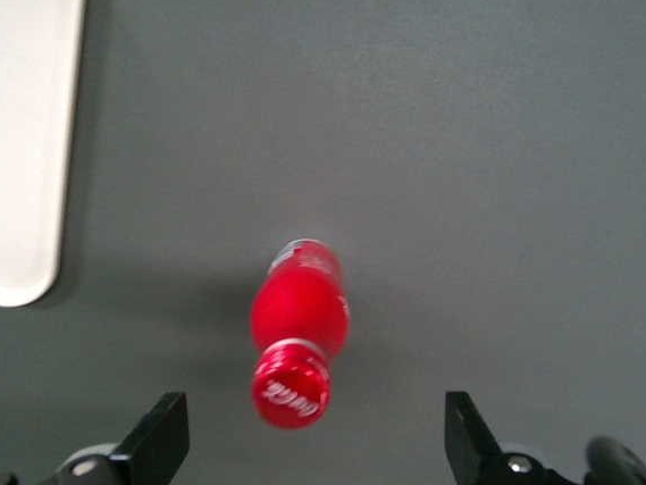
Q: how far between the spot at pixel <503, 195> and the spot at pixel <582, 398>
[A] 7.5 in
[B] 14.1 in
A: A
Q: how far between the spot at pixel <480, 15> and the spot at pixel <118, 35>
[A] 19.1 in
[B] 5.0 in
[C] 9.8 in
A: C
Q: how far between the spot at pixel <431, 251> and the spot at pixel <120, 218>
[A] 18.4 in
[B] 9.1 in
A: B
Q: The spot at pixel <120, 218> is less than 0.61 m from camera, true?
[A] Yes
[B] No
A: A
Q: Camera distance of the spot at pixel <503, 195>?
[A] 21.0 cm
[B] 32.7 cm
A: B
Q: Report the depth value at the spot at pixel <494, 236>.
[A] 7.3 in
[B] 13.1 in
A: B
